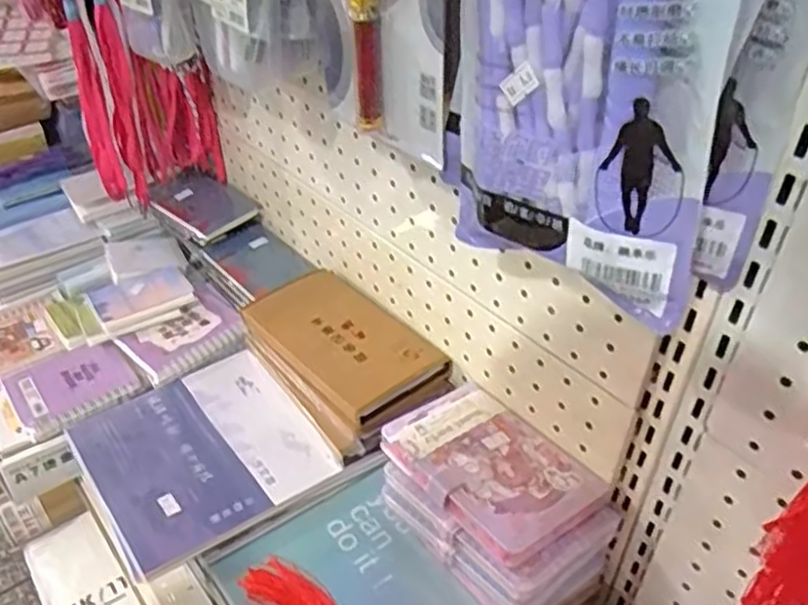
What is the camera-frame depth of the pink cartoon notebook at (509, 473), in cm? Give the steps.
Opposite edges: (426, 403), (565, 532)
Actual size across the line of sight ≈ 14.2 cm
Size in the image = √((565 − 426)² + (532 − 403)²) = 190 px
Focal length ≈ 740 px
Depth = focal length × actual size / size in the image = 740 × 14.2 / 190 = 55.3 cm
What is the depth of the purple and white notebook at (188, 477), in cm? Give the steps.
Opposite edges: (103, 518), (308, 415)
Actual size across the line of sight ≈ 20.4 cm
Size in the image = √((308 − 103)² + (518 − 415)²) = 229 px
Depth = focal length × actual size / size in the image = 740 × 20.4 / 229 = 65.9 cm
